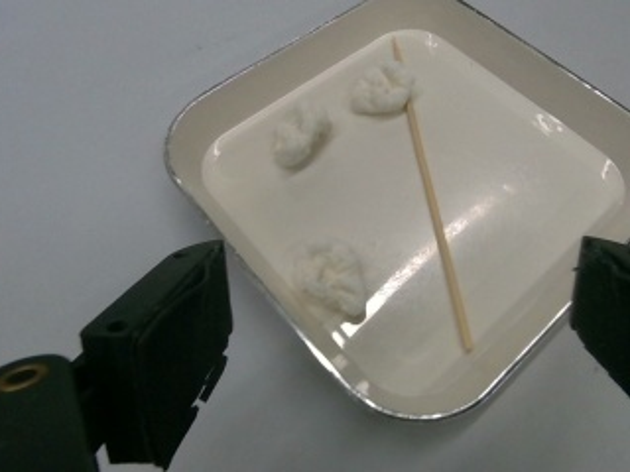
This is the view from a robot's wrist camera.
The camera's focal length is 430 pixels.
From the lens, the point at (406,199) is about 16.3 centimetres away.
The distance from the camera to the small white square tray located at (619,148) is 15.9 centimetres.
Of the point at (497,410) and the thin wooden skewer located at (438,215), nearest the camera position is the point at (497,410).
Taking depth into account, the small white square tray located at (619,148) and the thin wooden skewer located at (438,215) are 8.0 centimetres apart.
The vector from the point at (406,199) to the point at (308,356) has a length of 6.9 centimetres.
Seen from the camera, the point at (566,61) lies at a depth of 19.3 centimetres.
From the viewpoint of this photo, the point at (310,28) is 21.4 centimetres away.
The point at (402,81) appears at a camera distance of 17.6 centimetres.
